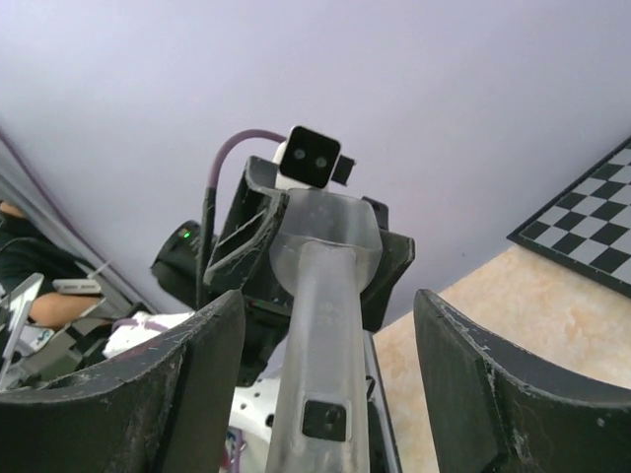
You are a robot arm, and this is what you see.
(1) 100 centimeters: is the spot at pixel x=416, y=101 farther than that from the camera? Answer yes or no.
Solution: No
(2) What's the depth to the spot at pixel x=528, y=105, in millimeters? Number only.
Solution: 642
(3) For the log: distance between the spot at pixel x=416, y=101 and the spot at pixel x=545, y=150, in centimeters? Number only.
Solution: 23
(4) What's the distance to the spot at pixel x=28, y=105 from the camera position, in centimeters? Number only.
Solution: 64
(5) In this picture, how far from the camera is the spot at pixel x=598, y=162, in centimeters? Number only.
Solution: 65
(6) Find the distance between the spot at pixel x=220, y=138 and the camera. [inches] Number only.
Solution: 26
